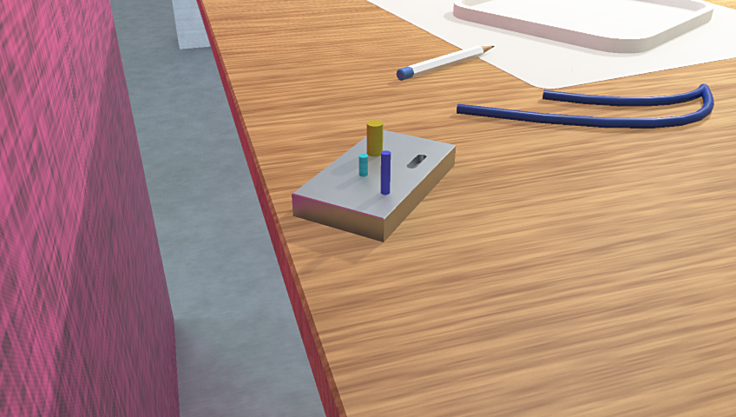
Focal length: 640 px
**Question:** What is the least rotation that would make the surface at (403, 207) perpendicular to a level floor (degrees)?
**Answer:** 1 degree

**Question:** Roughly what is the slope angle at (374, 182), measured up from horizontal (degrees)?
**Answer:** 0 degrees

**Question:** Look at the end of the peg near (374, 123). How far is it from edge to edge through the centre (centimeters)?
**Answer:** 0.9 cm

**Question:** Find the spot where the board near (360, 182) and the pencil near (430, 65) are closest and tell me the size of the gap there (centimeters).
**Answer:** 12.2 cm

